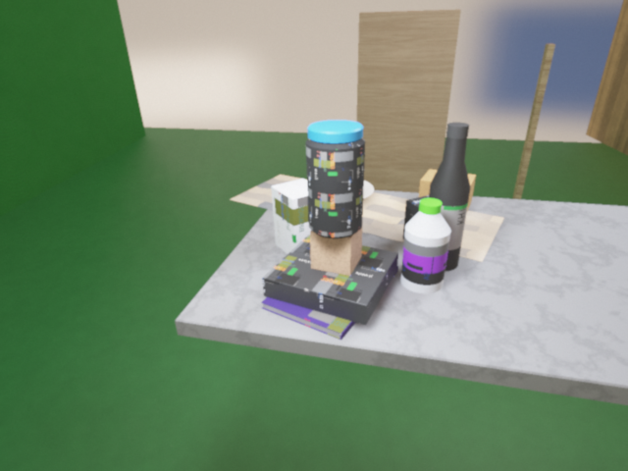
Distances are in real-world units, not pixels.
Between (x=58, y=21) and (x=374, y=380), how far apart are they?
4.253m

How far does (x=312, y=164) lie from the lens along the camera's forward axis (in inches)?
20.41

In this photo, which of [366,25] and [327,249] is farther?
[366,25]

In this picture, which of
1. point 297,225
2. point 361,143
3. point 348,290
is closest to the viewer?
point 361,143

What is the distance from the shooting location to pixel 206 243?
2.744 meters

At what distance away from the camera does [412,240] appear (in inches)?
23.37

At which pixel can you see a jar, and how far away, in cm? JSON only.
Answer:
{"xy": [335, 178], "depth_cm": 51.2}

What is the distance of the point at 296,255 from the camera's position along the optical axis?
0.643 m

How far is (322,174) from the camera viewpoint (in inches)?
20.23

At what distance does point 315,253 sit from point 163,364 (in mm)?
1451

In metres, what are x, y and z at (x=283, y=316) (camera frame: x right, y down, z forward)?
(-0.043, 0.114, 0.579)

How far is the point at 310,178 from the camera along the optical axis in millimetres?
531

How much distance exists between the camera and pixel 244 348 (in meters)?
1.851

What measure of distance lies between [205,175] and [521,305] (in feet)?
12.221

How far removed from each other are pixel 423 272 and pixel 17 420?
66.93 inches

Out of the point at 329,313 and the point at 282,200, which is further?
the point at 282,200

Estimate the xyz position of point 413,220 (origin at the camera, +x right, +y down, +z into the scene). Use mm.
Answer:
(145, -22, 600)

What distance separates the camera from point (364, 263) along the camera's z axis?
0.618m
